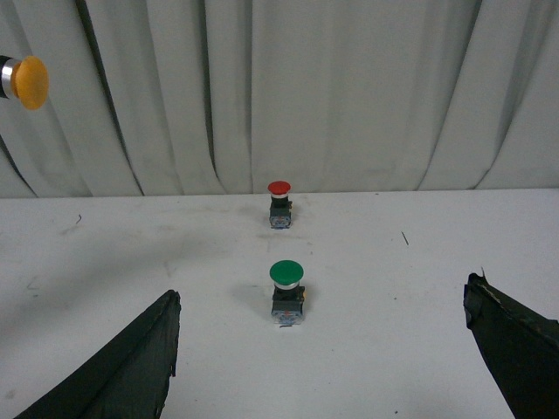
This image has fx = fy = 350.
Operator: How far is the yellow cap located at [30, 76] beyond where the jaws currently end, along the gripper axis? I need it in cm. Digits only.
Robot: 19.7
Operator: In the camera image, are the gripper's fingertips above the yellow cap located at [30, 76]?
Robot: no
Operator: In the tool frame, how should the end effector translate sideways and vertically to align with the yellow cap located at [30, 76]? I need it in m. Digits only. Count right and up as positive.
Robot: [-0.195, 0.030]
